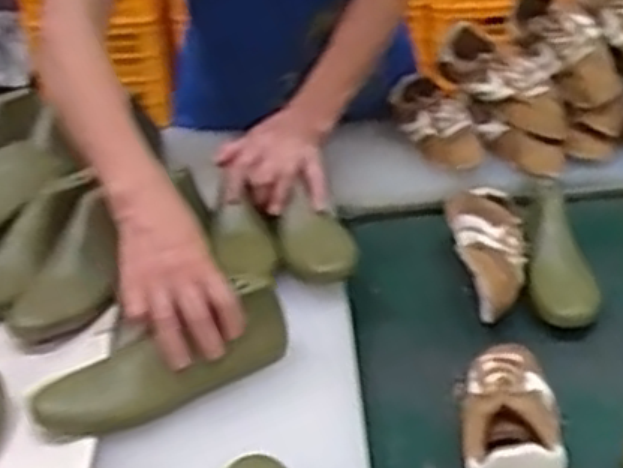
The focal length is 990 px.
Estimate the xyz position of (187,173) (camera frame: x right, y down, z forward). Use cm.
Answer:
(-14.3, -7.1, 119.3)

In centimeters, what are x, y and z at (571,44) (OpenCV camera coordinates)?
(35.3, -25.8, 132.4)

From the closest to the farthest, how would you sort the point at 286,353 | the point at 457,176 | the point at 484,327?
1. the point at 286,353
2. the point at 484,327
3. the point at 457,176

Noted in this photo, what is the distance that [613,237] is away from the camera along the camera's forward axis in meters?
1.263

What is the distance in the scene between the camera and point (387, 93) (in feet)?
4.707

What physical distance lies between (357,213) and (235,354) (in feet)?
1.466

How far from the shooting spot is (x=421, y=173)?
1341 mm

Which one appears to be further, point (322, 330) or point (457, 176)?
point (457, 176)

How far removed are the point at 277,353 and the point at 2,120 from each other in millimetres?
499

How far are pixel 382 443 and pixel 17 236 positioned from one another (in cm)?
45.0

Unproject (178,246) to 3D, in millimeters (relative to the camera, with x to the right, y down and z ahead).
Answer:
(-119, 12, 919)

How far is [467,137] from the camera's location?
132.9 centimetres

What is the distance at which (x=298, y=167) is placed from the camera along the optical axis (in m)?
1.124

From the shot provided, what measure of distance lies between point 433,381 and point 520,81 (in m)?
0.538

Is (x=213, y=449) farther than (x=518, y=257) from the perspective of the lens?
No

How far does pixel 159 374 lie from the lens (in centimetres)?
91.0

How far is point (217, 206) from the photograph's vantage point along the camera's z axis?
113.3 centimetres

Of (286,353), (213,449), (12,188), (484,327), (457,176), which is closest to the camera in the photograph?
(213,449)

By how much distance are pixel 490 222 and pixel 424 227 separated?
14.0 centimetres

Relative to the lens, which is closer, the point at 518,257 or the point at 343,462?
the point at 343,462

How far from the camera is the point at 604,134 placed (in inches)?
51.33

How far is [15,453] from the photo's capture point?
0.860 metres

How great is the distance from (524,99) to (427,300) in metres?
0.358
